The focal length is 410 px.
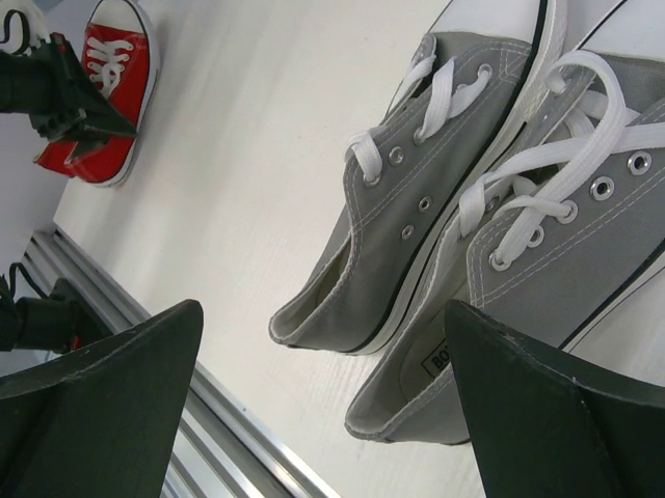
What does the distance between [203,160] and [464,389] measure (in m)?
0.388

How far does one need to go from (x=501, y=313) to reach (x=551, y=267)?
0.027 m

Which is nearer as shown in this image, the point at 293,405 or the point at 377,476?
the point at 377,476

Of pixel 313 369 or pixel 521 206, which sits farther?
pixel 313 369

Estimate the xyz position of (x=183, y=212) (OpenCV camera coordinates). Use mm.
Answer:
(-161, -44, 438)

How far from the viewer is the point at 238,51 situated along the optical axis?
0.446m

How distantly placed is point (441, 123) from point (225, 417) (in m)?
0.276

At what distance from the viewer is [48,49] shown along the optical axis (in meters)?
0.422

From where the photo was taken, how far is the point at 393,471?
9.31 inches

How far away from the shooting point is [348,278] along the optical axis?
207mm

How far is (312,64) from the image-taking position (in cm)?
36.3

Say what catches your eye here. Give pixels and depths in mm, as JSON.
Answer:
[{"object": "red shoe", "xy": [109, 62], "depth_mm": 532}]

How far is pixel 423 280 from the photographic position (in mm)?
240

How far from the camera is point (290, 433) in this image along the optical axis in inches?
11.31

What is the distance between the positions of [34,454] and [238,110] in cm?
39.5

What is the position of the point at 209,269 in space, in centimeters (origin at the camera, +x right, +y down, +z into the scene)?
(-11.7, 1.6, 38.7)

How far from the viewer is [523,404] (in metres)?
0.085

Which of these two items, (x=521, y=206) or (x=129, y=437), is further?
(x=521, y=206)
